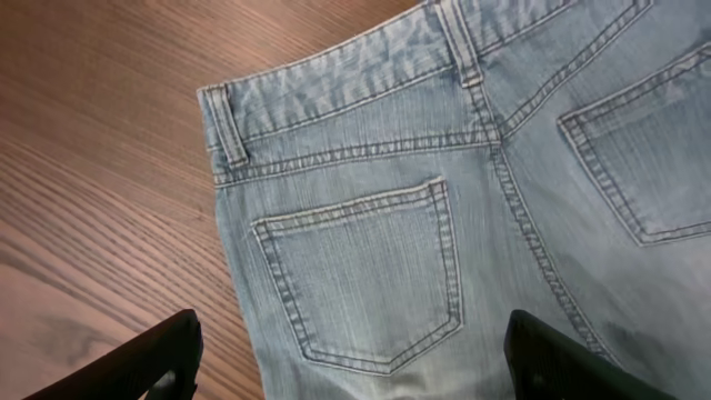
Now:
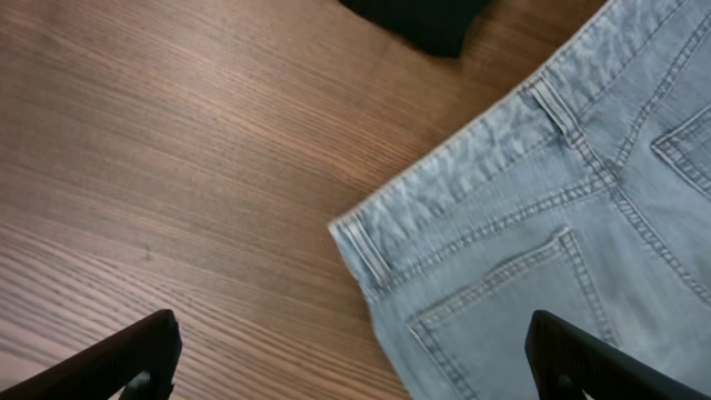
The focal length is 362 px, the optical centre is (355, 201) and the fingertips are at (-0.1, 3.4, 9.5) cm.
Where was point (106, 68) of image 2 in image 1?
[177, 25]
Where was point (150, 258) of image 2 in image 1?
[202, 219]
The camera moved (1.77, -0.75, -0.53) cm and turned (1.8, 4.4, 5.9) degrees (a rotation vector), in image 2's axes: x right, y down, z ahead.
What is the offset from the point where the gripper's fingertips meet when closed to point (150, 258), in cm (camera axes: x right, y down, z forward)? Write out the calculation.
Match in image 1: (202, 219)
Lens distortion: small
With the camera's turn undone = (202, 219) rotated by (-1.8, -4.4, -5.9) degrees = (171, 249)
Shift in x = 171 - 150 = 21 px
Pixels from centre = 171 - 355 = -184 px
Depth = (focal length * move right - pixels from centre * move ahead) / shift = (362 * 1.77 - (-184) * (-0.53)) / 21 = (640.74 - 97.52) / 21 = 543.22 / 21 = 25.9 cm
Right of the camera = (x - centre x) * depth / focal length = (150 - 355) * 25.9 / 362 = -14.7 cm
Down from the camera = (y - centre y) * depth / focal length = (258 - 201) * 25.9 / 362 = 4.1 cm
Offset = (right, down, depth) - fingertips = (-14.7, 4.1, 25.9) - (-0.1, 3.4, 9.5) = (-14.6, 0.7, 16.4) cm
Between the fingers? no
